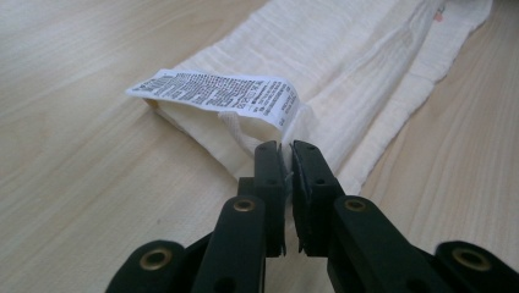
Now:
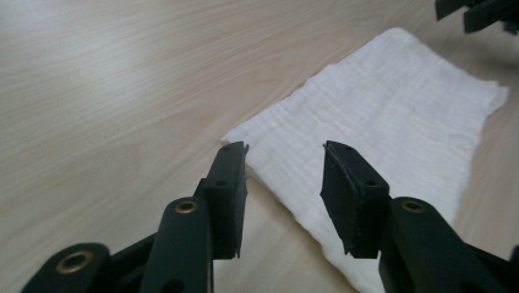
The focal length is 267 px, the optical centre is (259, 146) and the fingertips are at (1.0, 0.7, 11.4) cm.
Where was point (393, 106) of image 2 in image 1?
[355, 33]
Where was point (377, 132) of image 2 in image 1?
[335, 63]
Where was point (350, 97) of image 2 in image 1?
[302, 27]
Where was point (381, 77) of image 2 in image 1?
[340, 1]
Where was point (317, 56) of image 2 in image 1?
out of view
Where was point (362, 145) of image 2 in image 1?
[317, 82]
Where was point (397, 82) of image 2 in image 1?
[361, 5]
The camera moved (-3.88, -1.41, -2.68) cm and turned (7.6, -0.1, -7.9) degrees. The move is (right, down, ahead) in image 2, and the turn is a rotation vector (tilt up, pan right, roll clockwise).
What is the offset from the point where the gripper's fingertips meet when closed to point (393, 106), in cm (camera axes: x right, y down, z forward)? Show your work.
Match in image 1: (355, 33)
Lens distortion: small
With the camera's turn undone = (355, 33) rotated by (-7.6, 0.1, 7.9) degrees = (363, 86)
Disparity in x = 363 - 393 = -30 px
Pixels from centre = 363 - 259 = 104 px
Depth = (focal length * move right - pixels from centre * move ahead) / disparity = (267 * (-3.88) - 104 * (-2.68)) / (-30) = (-1035.96 - (-278.72)) / (-30) = -757.24 / (-30) = 25.2 cm
Right of the camera = (x - centre x) * depth / focal length = (393 - 259) * 25.2 / 267 = 12.6 cm
Down from the camera = (y - centre y) * depth / focal length = (106 - 146) * 25.2 / 267 = -3.8 cm
Offset = (right, down, depth) - fingertips = (12.6, -3.8, 25.2) - (1.0, 0.7, 11.4) = (11.6, -4.5, 13.8) cm
Between the fingers? no
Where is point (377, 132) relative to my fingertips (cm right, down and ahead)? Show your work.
Match in image 1: (335, 63)
Lens distortion: small
With the camera's turn undone = (335, 63) rotated by (-7.6, 0.1, 7.9) degrees = (341, 111)
Disparity in x = 341 - 377 = -36 px
Pixels from centre = 341 - 259 = 82 px
Depth = (focal length * move right - pixels from centre * move ahead) / disparity = (267 * (-3.88) - 82 * (-2.68)) / (-36) = (-1035.96 - (-219.76)) / (-36) = -816.2 / (-36) = 22.7 cm
Right of the camera = (x - centre x) * depth / focal length = (377 - 259) * 22.7 / 267 = 10.0 cm
Down from the camera = (y - centre y) * depth / focal length = (132 - 146) * 22.7 / 267 = -1.2 cm
Offset = (right, down, depth) - fingertips = (10.0, -1.2, 22.7) - (1.0, 0.7, 11.4) = (9.0, -1.9, 11.3) cm
Between the fingers? no
